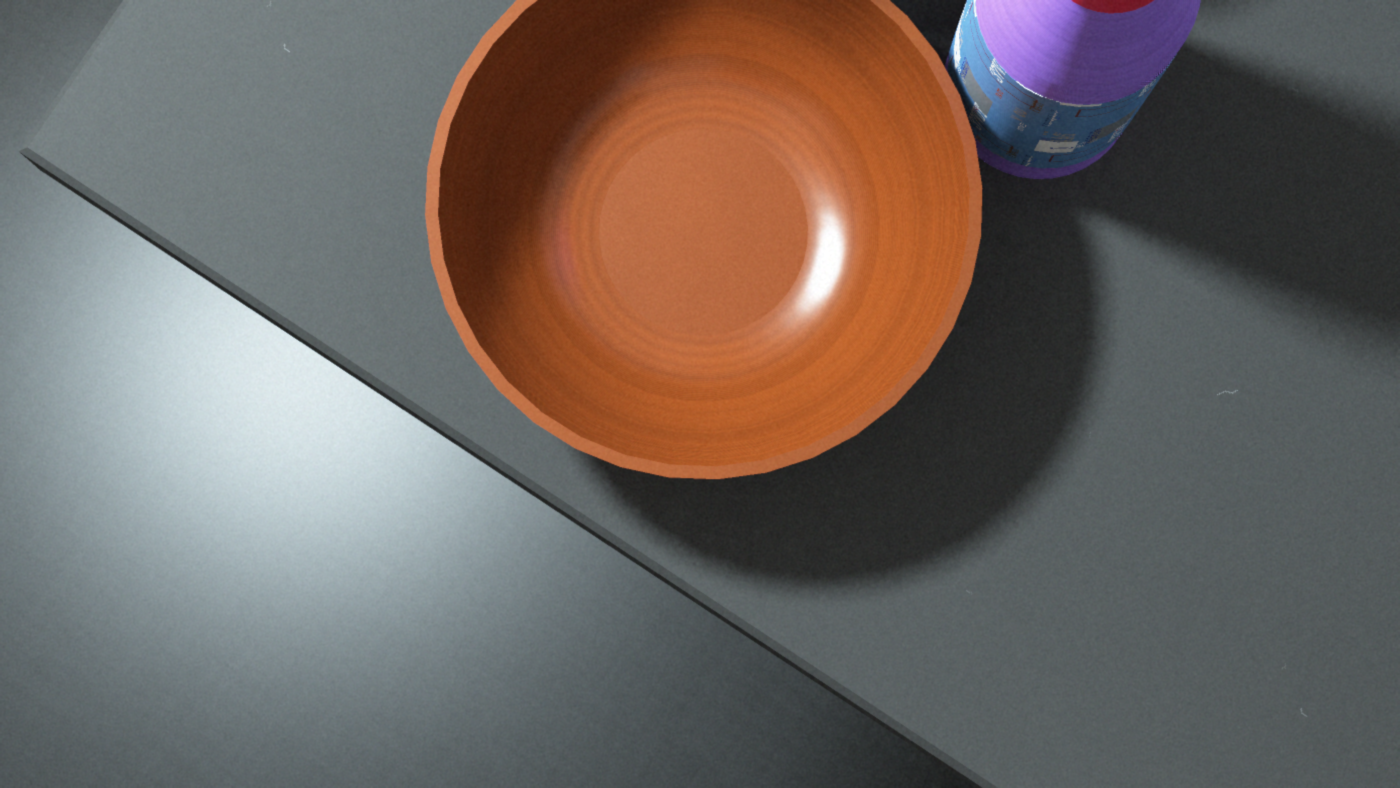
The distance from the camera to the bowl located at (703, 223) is 30.7 in.
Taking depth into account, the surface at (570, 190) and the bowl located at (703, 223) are 1.3 in apart.
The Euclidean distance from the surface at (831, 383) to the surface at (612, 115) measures 3.5 in.
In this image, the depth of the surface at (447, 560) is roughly 59.8 in.
